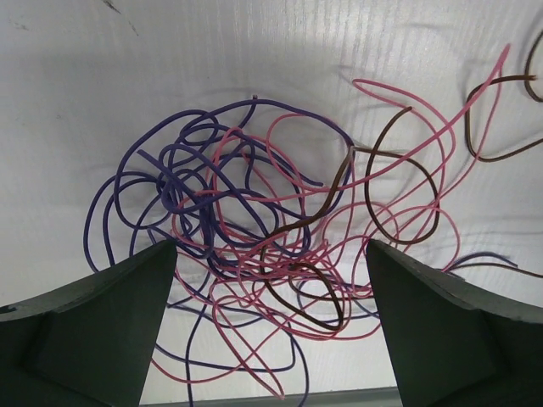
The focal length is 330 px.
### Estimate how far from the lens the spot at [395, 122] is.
14.8 centimeters.

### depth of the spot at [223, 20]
12.3 centimeters.

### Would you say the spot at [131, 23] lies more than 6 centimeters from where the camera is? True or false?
True.

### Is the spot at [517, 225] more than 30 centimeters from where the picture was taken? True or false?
False.

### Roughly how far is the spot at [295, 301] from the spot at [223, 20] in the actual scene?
15.9 centimeters.

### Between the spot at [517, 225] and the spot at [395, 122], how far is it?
10.6 centimeters.

